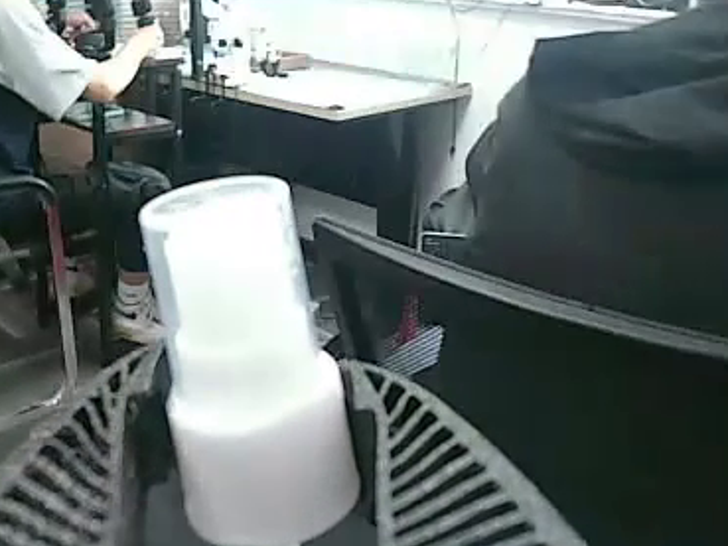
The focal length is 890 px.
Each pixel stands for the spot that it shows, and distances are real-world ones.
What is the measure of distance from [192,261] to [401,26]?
255.1 centimetres

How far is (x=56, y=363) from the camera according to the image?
2.058 metres

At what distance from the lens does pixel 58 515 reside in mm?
95

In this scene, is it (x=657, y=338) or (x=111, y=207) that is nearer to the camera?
(x=657, y=338)

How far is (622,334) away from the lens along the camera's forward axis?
2.092 ft

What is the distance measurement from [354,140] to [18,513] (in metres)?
2.378

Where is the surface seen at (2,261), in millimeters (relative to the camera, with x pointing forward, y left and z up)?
(1853, 763, 24)

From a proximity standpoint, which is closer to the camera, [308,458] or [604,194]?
[308,458]

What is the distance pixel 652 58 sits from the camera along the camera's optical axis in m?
0.703

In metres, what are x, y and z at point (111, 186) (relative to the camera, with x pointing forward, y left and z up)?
(2.012, 0.579, 0.198)

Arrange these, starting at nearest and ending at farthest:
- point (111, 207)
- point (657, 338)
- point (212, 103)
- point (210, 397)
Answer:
point (210, 397) < point (657, 338) < point (111, 207) < point (212, 103)

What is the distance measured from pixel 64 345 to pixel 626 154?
1.622m

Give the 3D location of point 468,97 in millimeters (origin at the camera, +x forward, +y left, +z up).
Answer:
(2492, -291, 490)

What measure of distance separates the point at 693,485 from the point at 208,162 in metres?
2.115

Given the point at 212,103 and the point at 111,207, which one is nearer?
the point at 111,207

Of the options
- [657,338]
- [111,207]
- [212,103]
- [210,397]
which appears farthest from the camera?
[212,103]

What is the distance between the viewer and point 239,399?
11.7cm

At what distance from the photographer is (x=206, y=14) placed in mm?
2394

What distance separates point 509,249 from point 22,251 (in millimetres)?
1416

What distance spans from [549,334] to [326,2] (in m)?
2.235

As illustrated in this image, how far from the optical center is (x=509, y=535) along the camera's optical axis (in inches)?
3.71

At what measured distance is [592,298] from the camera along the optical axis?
2.314ft

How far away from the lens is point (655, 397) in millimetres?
654
